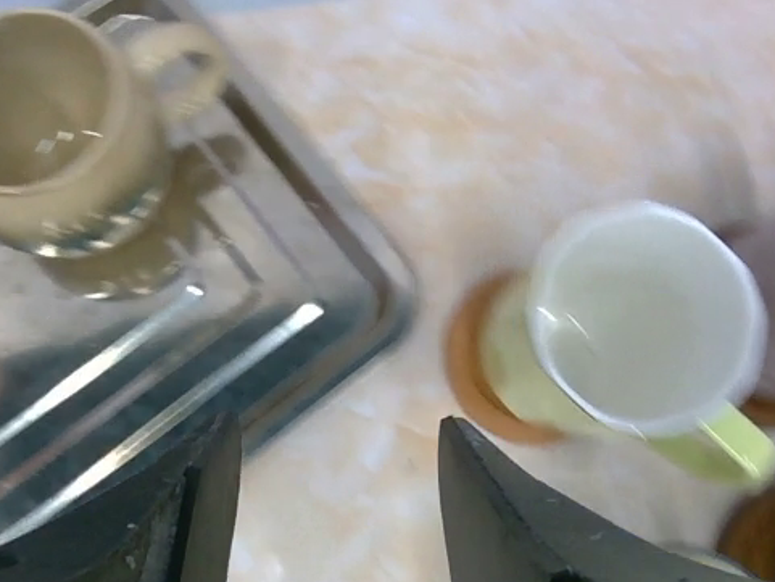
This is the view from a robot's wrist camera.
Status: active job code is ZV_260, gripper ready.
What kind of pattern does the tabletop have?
Mottled, marble-like cream and peach patches

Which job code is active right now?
The active job code is ZV_260.

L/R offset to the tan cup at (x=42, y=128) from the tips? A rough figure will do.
left by 15 cm

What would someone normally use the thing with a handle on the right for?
Holding drinks

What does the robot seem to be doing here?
It seems to be moving cups between the table and a metal tray.

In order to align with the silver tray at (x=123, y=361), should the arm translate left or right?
left

